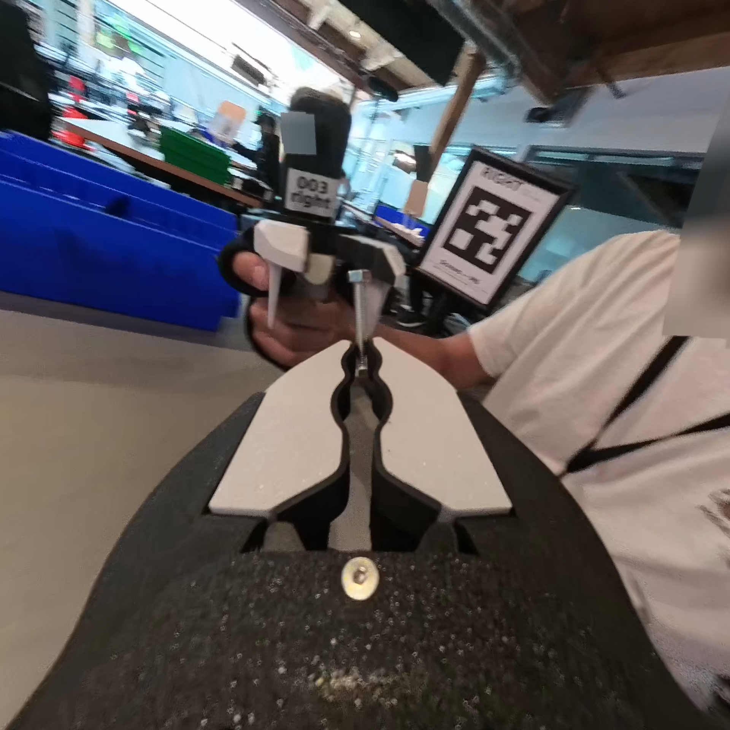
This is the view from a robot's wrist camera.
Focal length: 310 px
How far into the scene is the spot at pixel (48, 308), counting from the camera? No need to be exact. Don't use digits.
Twenty-nine centimetres.
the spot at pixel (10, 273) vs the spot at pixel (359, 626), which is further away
The spot at pixel (10, 273).
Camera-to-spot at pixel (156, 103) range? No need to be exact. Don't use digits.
Four hundred thirty centimetres.
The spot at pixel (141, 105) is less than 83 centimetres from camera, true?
No.
